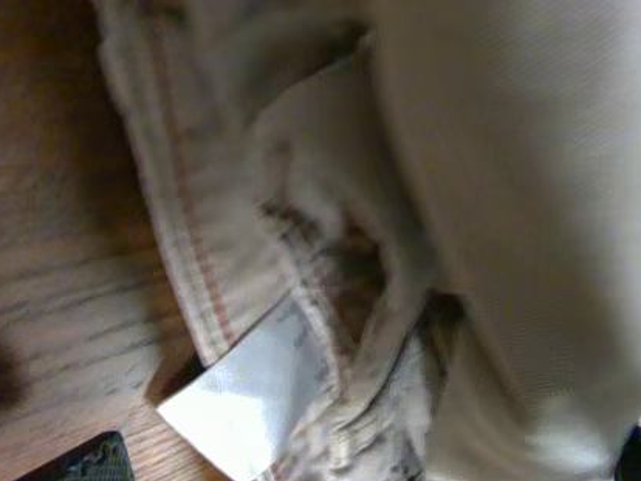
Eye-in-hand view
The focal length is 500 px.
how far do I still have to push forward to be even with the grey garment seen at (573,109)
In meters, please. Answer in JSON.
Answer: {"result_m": 0.006}
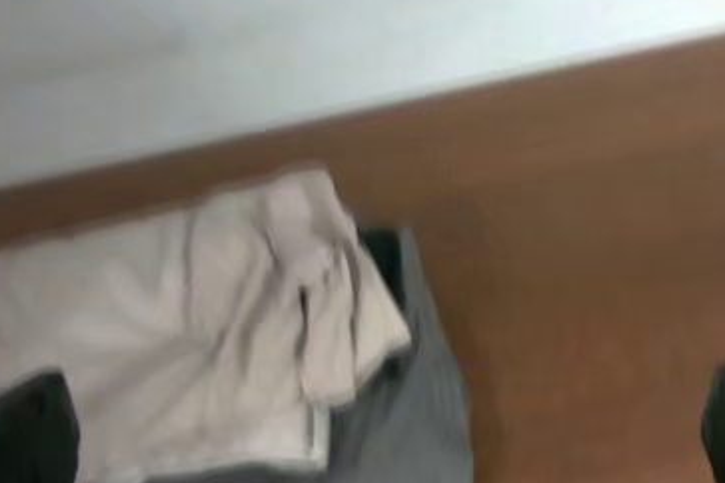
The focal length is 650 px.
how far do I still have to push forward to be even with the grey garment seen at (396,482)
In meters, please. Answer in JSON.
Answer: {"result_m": 0.188}
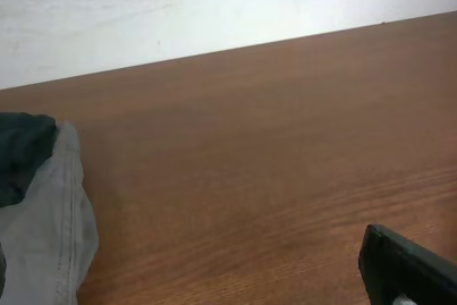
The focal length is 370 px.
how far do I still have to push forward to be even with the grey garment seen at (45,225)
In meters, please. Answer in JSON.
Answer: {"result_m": 0.132}
